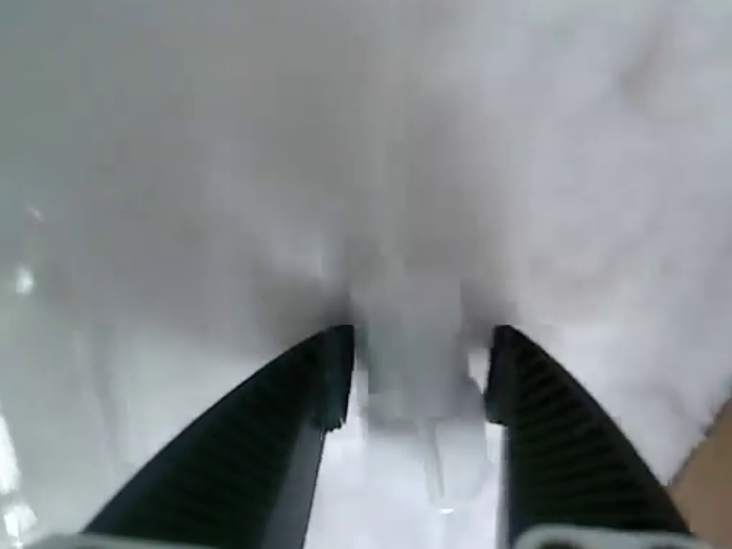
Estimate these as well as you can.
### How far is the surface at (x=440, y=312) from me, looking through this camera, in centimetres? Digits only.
14.2

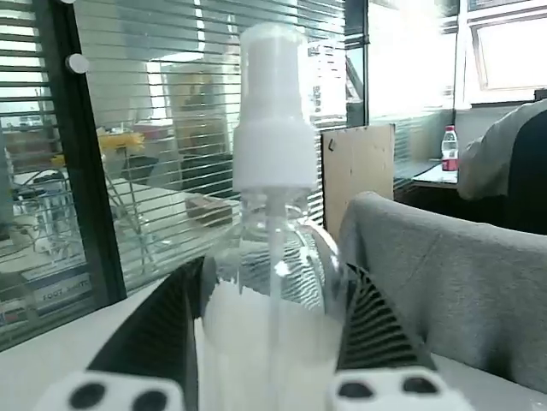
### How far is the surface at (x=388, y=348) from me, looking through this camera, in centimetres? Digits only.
8.7

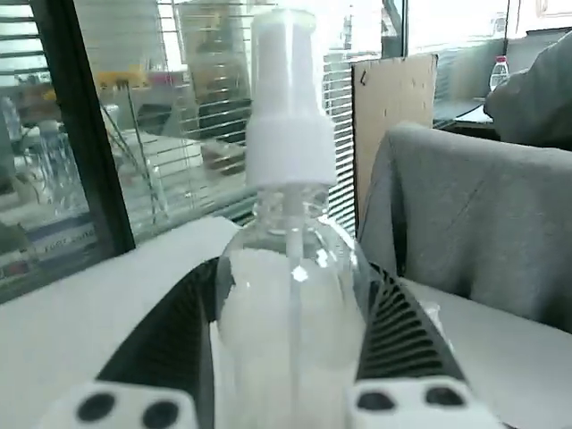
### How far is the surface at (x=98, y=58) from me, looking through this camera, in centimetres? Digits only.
65.0

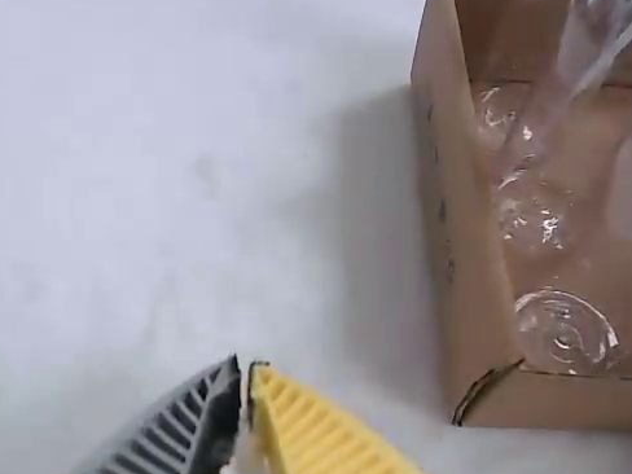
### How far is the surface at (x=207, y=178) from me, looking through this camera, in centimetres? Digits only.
21.8

